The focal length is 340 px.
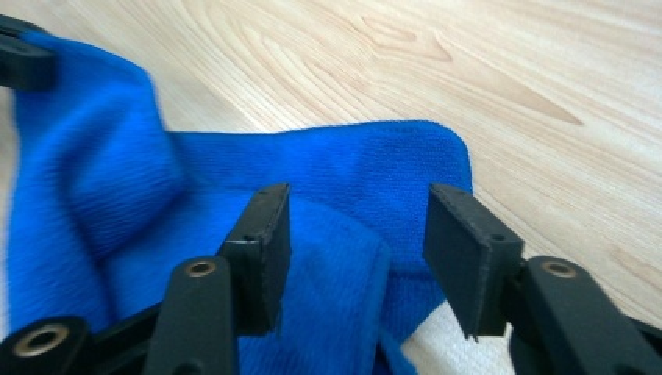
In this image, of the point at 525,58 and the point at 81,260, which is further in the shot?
the point at 525,58

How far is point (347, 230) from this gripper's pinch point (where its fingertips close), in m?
0.022

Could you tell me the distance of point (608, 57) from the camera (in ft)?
0.596

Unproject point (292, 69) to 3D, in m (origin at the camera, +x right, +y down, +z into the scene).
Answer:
(-0.022, -0.067, 0.194)

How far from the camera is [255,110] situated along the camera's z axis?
0.183 meters

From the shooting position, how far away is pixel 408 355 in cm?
12.5

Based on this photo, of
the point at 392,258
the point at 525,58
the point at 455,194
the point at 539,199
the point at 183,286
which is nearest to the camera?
the point at 183,286

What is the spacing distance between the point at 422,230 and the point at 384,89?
8.4 cm

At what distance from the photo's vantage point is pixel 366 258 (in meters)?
0.119

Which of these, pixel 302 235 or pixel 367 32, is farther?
pixel 367 32

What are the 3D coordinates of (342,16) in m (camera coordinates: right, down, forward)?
(0.008, -0.106, 0.211)

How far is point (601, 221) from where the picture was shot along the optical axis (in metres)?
0.144

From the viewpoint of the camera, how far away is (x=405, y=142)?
15.4 cm

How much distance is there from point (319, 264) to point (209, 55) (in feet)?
0.507

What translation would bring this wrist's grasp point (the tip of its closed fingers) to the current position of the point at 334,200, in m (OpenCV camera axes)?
(-0.007, 0.000, 0.041)

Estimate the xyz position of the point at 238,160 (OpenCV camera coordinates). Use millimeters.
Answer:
(-45, -13, 166)

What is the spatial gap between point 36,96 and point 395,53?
0.599 feet

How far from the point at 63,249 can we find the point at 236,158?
0.268 ft

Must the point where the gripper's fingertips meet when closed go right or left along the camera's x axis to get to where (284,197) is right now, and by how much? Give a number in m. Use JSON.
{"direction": "left", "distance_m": 0.021}

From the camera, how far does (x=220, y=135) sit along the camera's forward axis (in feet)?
0.566

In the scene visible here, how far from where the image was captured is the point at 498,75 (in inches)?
7.15

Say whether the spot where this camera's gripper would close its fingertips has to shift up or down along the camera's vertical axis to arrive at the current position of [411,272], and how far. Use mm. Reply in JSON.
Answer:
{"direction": "down", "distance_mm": 25}

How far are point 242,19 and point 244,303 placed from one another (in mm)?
199

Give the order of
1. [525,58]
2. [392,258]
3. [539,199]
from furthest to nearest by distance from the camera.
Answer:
[525,58] → [539,199] → [392,258]

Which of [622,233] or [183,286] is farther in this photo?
[622,233]

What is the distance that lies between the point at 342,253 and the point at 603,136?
14.1cm

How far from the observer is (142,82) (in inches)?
6.18
